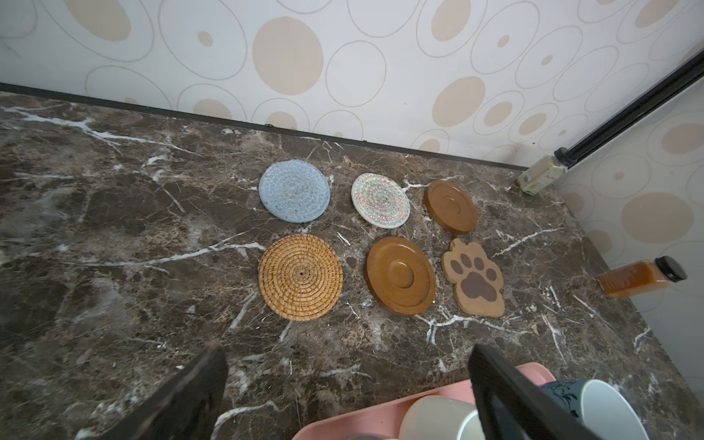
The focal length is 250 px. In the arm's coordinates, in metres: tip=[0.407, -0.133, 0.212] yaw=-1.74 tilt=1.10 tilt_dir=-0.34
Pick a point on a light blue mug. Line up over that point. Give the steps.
Light blue mug: at (587, 398)
Going straight down, the gripper lands at: (283, 390)
Gap right in the image ≈ 0.297 m
Gap up in the image ≈ -0.010 m
Image right, in the arm's axes = (cos(yaw), sin(yaw)) = (cos(-1.74), sin(-1.74)) = (-0.168, -0.986)
Image up, in the arm's axes = (-sin(yaw), cos(yaw)) = (0.986, -0.168)
Move = gap right × image right + gap up × image up = 0.297 × (-0.168, -0.986) + (-0.010) × (0.986, -0.168) = (-0.060, -0.291) m
Goal = tip + move = (0.407, -0.133) + (-0.060, -0.291) = (0.347, -0.424) m
Length of the move = √((-0.060)² + (-0.291)²) = 0.297 m
Lined up before the move (within 0.02 m)? 0.297 ≥ 0.02, so no
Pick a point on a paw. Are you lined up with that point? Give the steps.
Paw: at (473, 272)
Going straight down, the gripper lands at: (283, 390)
Gap right in the image ≈ 0.284 m
Gap up in the image ≈ 0.152 m
Image right, in the arm's axes = (cos(yaw), sin(yaw)) = (cos(-1.74), sin(-1.74)) = (-0.168, -0.986)
Image up, in the arm's axes = (-sin(yaw), cos(yaw)) = (0.986, -0.168)
Move = gap right × image right + gap up × image up = 0.284 × (-0.168, -0.986) + 0.152 × (0.986, -0.168) = (0.102, -0.306) m
Goal = tip + move = (0.407, -0.133) + (0.102, -0.306) = (0.509, -0.439) m
Length of the move = √(0.102² + (-0.306)²) = 0.323 m
Lined up (within 0.02 m)? 0.323 ≥ 0.02, so no
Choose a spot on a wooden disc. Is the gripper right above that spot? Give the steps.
Wooden disc: at (399, 274)
Going straight down, the gripper lands at: (283, 390)
Gap right in the image ≈ 0.147 m
Gap up in the image ≈ 0.133 m
Image right, in the arm's axes = (cos(yaw), sin(yaw)) = (cos(-1.74), sin(-1.74)) = (-0.168, -0.986)
Image up, in the arm's axes = (-sin(yaw), cos(yaw)) = (0.986, -0.168)
Move = gap right × image right + gap up × image up = 0.147 × (-0.168, -0.986) + 0.133 × (0.986, -0.168) = (0.106, -0.167) m
Goal = tip + move = (0.407, -0.133) + (0.106, -0.167) = (0.513, -0.300) m
Length of the move = √(0.106² + (-0.167)²) = 0.198 m
Lined up (within 0.02 m)? 0.198 ≥ 0.02, so no
